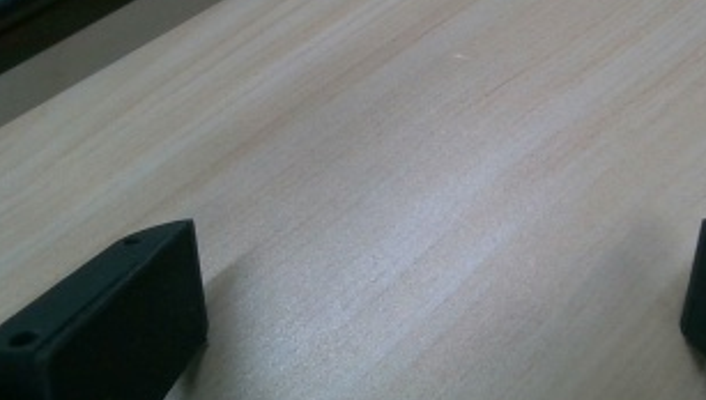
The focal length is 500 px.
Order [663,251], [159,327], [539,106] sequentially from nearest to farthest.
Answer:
[159,327] < [663,251] < [539,106]

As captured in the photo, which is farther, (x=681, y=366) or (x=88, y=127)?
(x=88, y=127)

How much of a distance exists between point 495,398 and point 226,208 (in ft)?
0.240

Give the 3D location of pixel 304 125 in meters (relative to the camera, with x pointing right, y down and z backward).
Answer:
(-0.012, -0.019, -0.130)

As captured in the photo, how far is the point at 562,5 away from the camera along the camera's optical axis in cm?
14.2

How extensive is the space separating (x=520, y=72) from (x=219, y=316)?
0.098m

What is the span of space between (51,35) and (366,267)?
108mm

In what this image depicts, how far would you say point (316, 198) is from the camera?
120mm

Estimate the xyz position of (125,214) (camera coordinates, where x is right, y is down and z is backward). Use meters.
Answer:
(-0.053, 0.004, -0.122)

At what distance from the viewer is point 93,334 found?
0.209 ft

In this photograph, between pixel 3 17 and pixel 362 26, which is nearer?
pixel 3 17

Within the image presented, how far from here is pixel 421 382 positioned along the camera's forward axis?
0.099 m

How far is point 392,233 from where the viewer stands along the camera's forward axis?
0.114m

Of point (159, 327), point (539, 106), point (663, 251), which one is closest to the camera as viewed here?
point (159, 327)

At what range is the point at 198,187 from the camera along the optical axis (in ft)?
0.407

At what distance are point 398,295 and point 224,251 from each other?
4.1cm

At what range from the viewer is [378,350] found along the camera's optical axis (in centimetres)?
10.3

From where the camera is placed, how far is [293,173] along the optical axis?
4.88 inches

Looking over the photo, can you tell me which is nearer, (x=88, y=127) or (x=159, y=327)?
(x=159, y=327)

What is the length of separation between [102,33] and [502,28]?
0.371 ft

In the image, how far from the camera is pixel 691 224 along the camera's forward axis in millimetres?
109

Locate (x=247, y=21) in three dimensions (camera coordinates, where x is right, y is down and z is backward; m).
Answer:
(-0.030, -0.051, -0.147)

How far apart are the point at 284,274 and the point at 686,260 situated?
90 mm
